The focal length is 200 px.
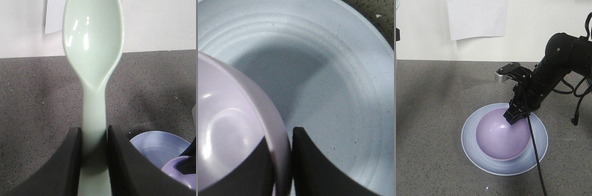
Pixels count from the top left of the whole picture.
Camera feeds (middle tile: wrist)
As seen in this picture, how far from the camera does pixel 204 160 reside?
162 mm

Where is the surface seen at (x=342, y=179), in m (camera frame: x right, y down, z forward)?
(0.015, 0.027, 0.071)

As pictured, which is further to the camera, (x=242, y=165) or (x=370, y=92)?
(x=370, y=92)

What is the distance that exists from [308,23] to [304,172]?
0.408ft

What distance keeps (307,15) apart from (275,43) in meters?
0.035

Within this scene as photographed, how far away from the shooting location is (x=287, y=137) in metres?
0.103

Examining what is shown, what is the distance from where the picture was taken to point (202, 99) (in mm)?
156

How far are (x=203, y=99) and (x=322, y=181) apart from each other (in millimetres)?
122

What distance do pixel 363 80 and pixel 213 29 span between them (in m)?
0.136

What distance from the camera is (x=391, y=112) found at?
0.476ft

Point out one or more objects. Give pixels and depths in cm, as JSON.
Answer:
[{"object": "round pale blue plate", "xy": [352, 81], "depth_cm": 16.7}, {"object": "small lavender plastic bowl", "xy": [209, 122], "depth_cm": 16.4}]

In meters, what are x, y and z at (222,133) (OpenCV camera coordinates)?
(-0.059, 0.029, 0.163)

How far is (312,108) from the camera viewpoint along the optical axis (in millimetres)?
168

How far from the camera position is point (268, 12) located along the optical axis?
172 millimetres

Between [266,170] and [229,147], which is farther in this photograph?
[229,147]

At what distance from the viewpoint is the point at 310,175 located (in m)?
0.072

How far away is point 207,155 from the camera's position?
163 mm

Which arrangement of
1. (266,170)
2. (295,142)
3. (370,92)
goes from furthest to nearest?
(370,92) > (295,142) > (266,170)
